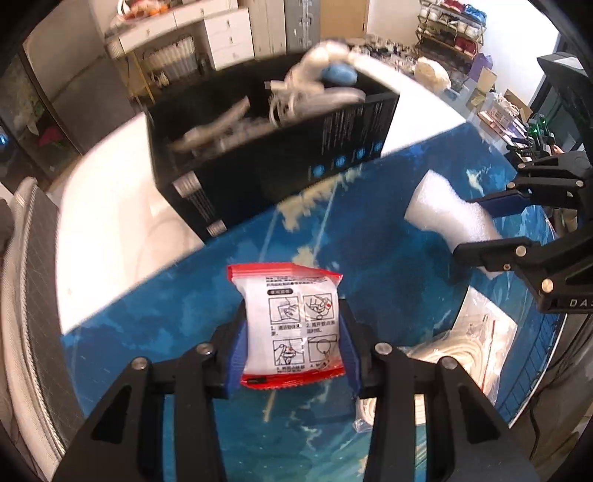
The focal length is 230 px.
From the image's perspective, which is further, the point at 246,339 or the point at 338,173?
the point at 338,173

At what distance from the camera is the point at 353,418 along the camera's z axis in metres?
0.11

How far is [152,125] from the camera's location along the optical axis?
0.13 m

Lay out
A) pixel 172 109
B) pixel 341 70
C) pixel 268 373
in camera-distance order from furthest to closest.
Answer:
1. pixel 172 109
2. pixel 341 70
3. pixel 268 373

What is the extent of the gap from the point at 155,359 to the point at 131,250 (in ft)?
0.30

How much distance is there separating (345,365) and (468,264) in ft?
0.32

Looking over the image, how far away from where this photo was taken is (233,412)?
11.1cm

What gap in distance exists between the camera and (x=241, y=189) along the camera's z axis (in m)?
0.13

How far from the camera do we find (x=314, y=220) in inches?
6.34

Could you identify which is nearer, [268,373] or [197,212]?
[268,373]

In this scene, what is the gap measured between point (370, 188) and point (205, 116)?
15.9 cm

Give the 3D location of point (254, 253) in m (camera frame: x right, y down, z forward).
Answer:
(-0.027, 0.004, 0.152)

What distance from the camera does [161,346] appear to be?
127mm

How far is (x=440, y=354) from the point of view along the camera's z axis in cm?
11.0

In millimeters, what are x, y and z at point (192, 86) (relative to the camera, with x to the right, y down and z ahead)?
(-85, -133, 140)

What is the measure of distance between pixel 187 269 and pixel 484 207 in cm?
21.4

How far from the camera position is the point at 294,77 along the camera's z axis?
12.9 cm
